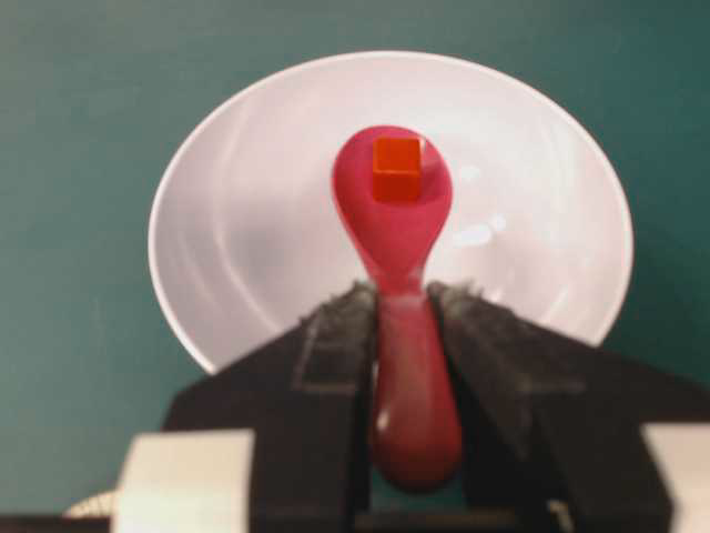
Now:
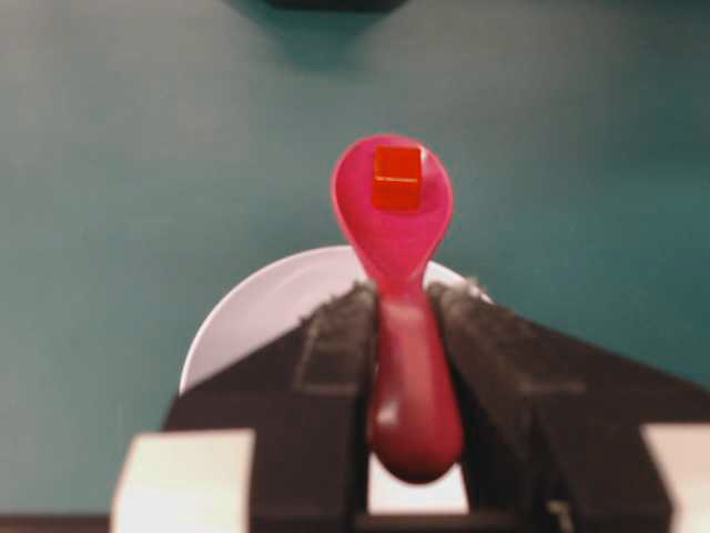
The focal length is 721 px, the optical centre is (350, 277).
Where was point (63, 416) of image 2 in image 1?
[31, 310]
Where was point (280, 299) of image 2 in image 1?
[273, 131]
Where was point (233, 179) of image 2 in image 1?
[208, 33]
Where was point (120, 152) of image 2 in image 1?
[73, 20]
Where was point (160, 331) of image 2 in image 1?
[138, 204]
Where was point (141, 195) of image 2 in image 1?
[102, 62]
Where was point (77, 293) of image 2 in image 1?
[35, 174]
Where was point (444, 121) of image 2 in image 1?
out of view
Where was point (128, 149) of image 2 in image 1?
[81, 15]
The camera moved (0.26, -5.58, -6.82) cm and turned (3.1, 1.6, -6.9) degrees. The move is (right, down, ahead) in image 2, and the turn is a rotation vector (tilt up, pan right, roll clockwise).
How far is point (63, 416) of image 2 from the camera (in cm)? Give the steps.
In image 1: (31, 310)
Lens distortion: small
Without the rotation = (31, 310) rotated by (-3.1, -1.6, 6.9) degrees = (2, 309)
Parallax in y = 309 − 416 = -107 px
Pixels from centre = 309 − 277 = 32 px
Depth = (focal length × move down − pixels from centre × move ahead) / parallax = (721 × (-5.58) − 32 × (-6.82)) / (-107) = (-4023.18 − (-218.24)) / (-107) = -3804.94 / (-107) = 35.6 cm
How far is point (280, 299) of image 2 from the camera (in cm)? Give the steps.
In image 1: (273, 131)
Lens distortion: small
Without the rotation = (273, 131) rotated by (-3.1, -1.6, 6.9) degrees = (269, 161)
Parallax in y = 161 − 299 = -138 px
Pixels from centre = 161 − 277 = -116 px
Depth = (focal length × move down − pixels from centre × move ahead) / parallax = (721 × (-5.58) − (-116) × (-6.82)) / (-138) = (-4023.18 − 791.12) / (-138) = -4814.3 / (-138) = 34.9 cm
